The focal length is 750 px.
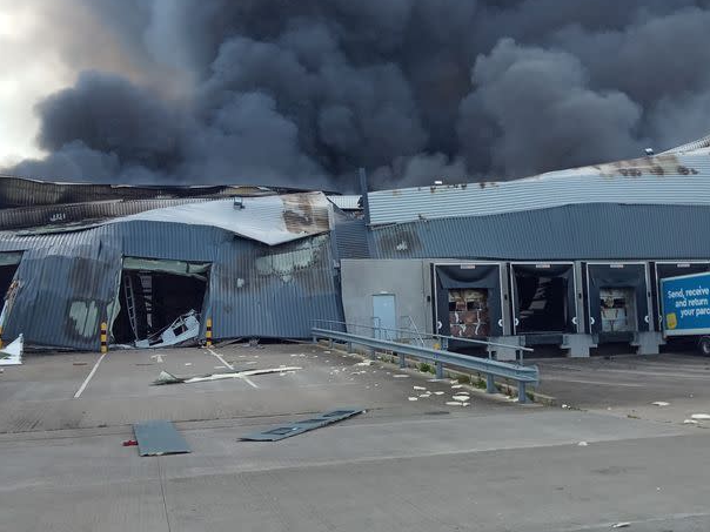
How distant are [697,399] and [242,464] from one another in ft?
29.8

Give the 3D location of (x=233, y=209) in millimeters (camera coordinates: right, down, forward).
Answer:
(-6133, -2853, 38266)

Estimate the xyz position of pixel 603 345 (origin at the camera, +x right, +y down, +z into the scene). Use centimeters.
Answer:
(1146, 369, 3392)

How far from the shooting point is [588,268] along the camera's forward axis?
32.4m

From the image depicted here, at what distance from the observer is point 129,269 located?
31134mm

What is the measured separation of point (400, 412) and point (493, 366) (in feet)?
7.87

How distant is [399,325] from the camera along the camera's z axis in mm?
30150

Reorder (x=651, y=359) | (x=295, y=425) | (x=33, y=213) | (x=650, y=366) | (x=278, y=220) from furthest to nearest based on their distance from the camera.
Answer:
1. (x=33, y=213)
2. (x=278, y=220)
3. (x=651, y=359)
4. (x=650, y=366)
5. (x=295, y=425)

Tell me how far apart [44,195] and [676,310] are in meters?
43.7

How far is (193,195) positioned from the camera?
58.3 metres

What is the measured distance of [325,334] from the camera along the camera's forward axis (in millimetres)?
26983

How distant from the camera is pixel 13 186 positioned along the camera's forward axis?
54595mm

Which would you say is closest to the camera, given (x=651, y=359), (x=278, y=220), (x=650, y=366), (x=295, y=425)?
(x=295, y=425)

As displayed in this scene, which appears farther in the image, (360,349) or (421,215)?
(421,215)

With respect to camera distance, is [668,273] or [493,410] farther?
[668,273]

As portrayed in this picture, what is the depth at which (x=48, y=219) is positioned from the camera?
5009cm

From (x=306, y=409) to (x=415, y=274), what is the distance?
59.1 feet

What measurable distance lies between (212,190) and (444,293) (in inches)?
1278

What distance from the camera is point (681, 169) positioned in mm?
35940

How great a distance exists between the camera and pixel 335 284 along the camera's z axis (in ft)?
102

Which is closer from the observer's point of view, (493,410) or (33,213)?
(493,410)

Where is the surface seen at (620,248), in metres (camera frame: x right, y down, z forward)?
(12.03, -0.80, 33.36)

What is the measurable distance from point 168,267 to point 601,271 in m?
18.6
